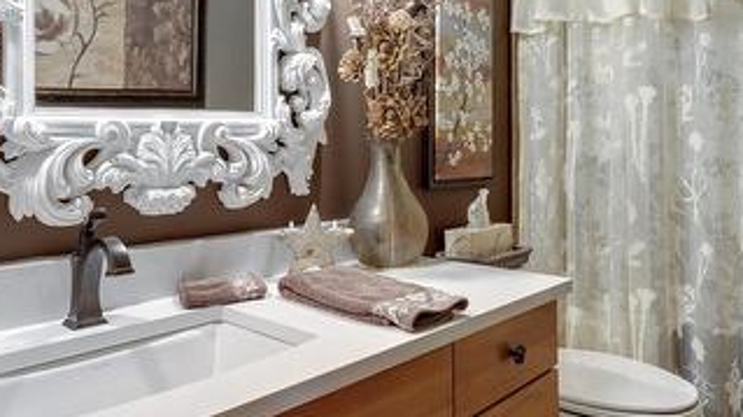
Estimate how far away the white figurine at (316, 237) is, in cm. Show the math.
Opposite edges: (280, 233), (351, 233)
Real span: about 15.8 cm
Span in the image = 351 - 280 = 71 px
Focal length: about 600 px
Depth = focal length * real span / span in the image = 600 * 15.8 / 71 = 133.5 cm
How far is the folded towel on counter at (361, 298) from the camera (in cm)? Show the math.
Opposite edges: (285, 274), (452, 316)
Real span: about 30.0 cm
Span in the image = sqrt((452 - 285)^2 + (316 - 274)^2) = 172 px
Depth = focal length * real span / span in the image = 600 * 30.0 / 172 = 104.7 cm
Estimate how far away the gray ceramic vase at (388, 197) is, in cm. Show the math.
Opposite edges: (383, 142), (392, 267)
Real span: about 29.9 cm
Span in the image = sqrt((392 - 383)^2 + (267 - 142)^2) = 125 px
Depth = focal length * real span / span in the image = 600 * 29.9 / 125 = 143.5 cm
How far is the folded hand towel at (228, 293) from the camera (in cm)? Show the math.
Opposite edges: (178, 296), (267, 285)
Real span: about 16.7 cm
Span in the image = sqrt((267 - 178)^2 + (296 - 285)^2) = 90 px
Depth = focal length * real span / span in the image = 600 * 16.7 / 90 = 111.3 cm
